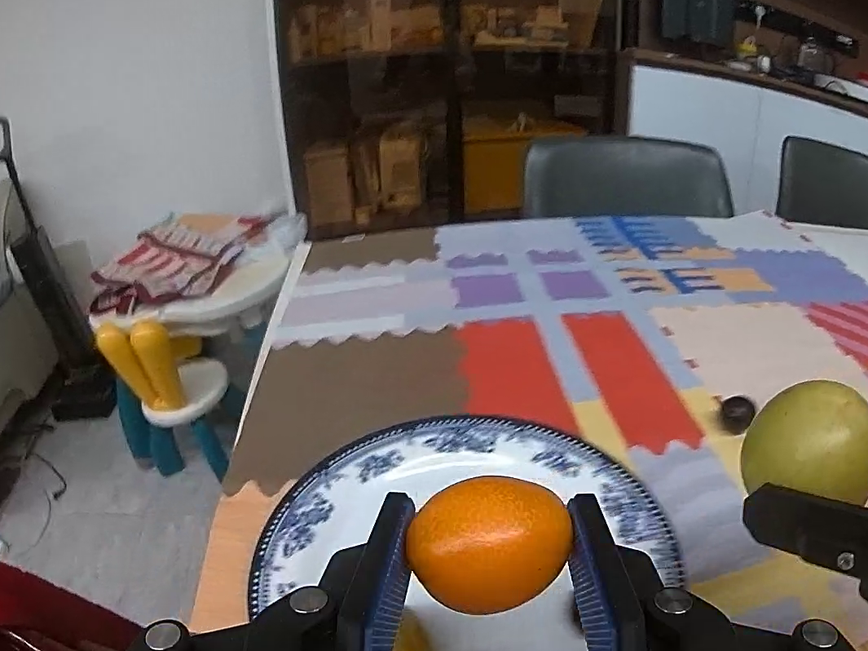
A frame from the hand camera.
Edge to edge, the orange spans 1.4 inches.
From where the picture was taken, the orange is about 3.7 inches away.
The blue-patterned plate appears at a camera distance of 10.8 inches.
